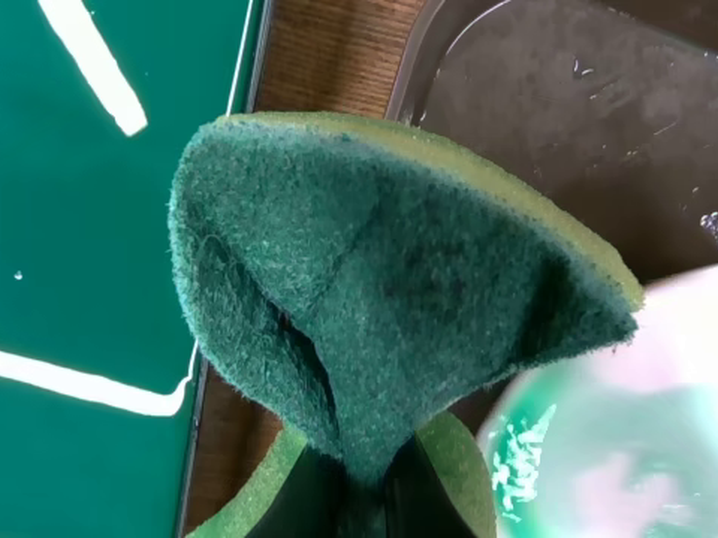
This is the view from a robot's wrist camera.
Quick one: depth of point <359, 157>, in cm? 6.1 cm
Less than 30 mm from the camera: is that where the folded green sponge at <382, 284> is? nope
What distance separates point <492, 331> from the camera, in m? 0.065 m
